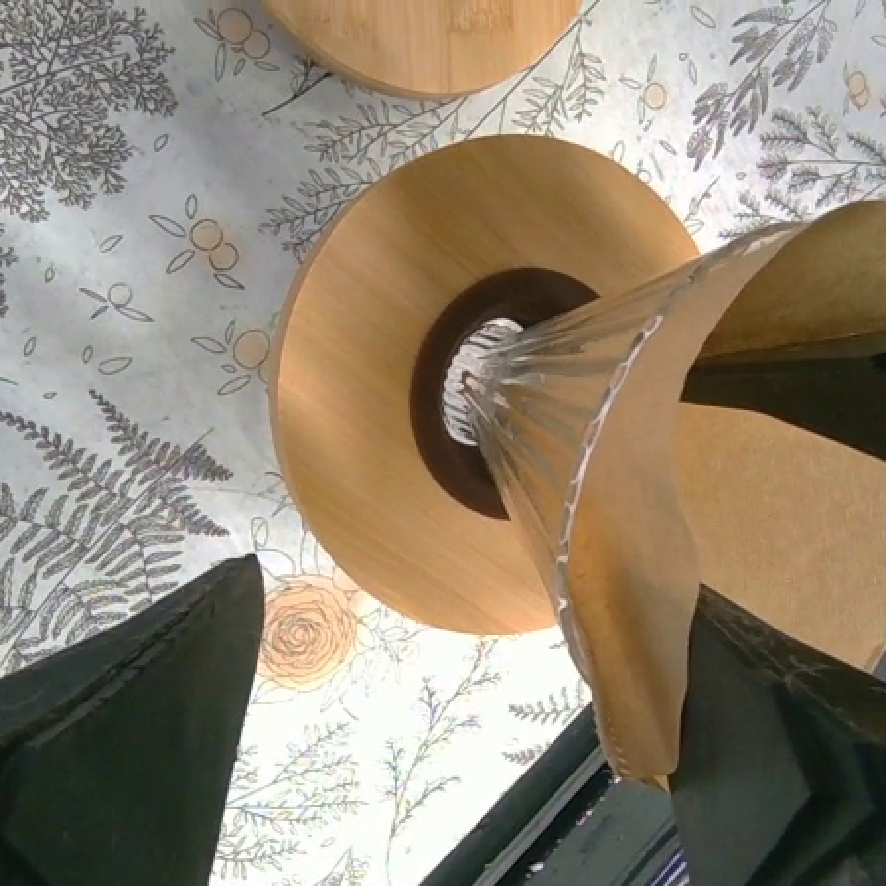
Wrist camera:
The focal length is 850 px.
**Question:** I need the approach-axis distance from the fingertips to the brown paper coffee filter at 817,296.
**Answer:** Still 38 millimeters.

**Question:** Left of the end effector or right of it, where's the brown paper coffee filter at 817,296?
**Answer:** My answer: right.

